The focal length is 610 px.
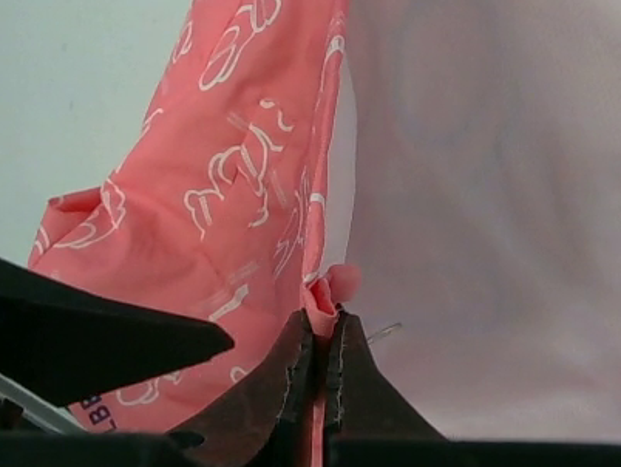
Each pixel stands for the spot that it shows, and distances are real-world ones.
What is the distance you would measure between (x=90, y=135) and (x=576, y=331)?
1.135 ft

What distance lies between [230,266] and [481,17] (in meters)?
0.149

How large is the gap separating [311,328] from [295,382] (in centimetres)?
3.4

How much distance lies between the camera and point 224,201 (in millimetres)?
278

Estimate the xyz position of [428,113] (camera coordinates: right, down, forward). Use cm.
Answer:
(5.0, -5.1, 25.7)

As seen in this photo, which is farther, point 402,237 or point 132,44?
point 132,44

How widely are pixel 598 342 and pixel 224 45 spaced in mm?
199

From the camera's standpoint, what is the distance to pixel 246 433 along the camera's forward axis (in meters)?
0.076

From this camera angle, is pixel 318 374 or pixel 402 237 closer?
pixel 318 374

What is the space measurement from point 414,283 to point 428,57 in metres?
0.101

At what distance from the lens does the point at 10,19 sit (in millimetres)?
465

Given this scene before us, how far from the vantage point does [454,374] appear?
0.268m

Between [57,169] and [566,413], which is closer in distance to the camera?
[566,413]

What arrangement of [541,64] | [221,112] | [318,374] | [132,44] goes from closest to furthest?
[318,374] < [541,64] < [221,112] < [132,44]

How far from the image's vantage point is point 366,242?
0.292m

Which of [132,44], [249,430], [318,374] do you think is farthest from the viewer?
[132,44]

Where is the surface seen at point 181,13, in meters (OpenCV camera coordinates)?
(-0.075, -0.129, 0.364)

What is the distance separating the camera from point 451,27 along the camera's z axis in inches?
9.67

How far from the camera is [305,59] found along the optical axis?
251 mm

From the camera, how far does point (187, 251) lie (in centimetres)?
28.4

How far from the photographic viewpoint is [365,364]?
107 millimetres

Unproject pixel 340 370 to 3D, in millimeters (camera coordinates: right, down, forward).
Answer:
(5, 23, 103)

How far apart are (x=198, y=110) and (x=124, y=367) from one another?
128mm
